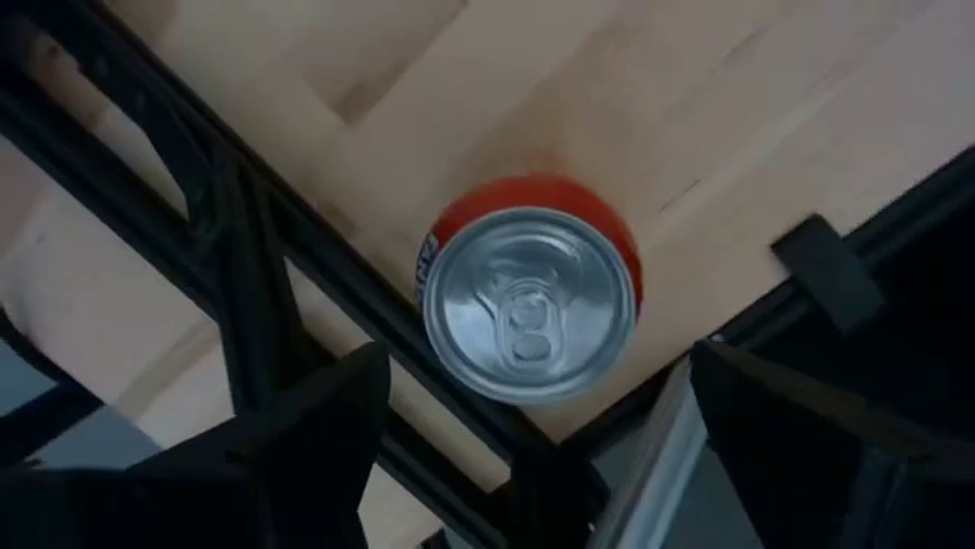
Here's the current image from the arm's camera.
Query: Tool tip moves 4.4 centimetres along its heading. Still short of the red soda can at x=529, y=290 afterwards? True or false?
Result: False.
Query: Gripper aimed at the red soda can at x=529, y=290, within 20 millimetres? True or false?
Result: True.
